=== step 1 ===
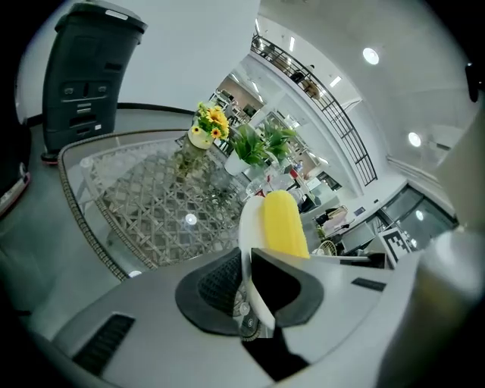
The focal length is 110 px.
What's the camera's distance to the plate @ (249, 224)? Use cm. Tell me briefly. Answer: 12.7 cm.
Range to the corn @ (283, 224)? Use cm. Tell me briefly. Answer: Somewhere near 13.6 cm.
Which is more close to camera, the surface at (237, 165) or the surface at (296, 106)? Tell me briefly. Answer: Should be the surface at (237, 165).
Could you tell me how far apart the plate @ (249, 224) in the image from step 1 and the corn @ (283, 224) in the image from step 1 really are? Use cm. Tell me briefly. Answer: Roughly 4.4 cm in a straight line.
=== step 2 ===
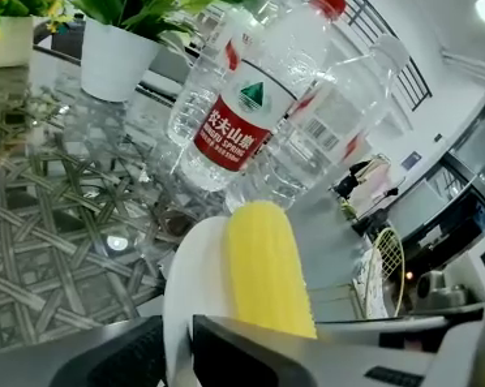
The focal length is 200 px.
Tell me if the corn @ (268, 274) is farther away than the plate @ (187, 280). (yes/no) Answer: yes
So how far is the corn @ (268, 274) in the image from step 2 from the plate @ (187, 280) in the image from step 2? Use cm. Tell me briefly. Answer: Best guess: 5.6 cm.
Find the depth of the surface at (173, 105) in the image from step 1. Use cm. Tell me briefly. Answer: 168.9 cm, roughly.
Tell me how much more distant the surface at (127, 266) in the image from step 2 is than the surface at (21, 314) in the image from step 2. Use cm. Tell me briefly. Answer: It's 6.4 cm farther away.
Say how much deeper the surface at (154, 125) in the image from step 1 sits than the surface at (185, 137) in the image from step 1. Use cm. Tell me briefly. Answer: Estimated 83.7 cm.
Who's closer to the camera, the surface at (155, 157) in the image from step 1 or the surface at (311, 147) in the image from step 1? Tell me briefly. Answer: Should be the surface at (155, 157) in the image from step 1.
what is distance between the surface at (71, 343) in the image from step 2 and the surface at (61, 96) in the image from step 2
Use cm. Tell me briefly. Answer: About 28.8 cm.
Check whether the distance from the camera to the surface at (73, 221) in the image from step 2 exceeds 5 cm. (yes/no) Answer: yes
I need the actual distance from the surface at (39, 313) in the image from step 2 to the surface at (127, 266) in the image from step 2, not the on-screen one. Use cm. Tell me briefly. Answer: About 6.3 cm apart.
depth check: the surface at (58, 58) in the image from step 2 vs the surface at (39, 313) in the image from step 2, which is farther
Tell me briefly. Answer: Farther: the surface at (58, 58) in the image from step 2
